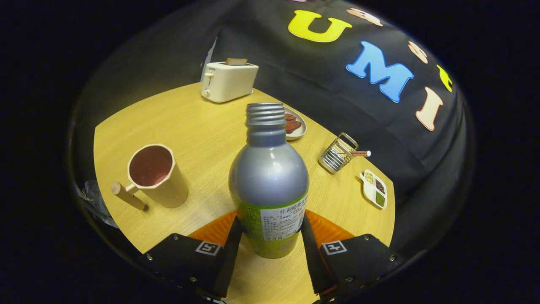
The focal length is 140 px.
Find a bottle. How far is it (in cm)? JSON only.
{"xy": [268, 181], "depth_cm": 8.1}
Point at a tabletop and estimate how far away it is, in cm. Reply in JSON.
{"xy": [202, 139], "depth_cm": 33.2}
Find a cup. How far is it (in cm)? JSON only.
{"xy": [157, 175], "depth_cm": 19.6}
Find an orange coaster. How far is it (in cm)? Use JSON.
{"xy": [327, 228], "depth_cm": 9.9}
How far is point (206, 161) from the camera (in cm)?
29.1
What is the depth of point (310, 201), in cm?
29.8
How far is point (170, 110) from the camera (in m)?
0.376
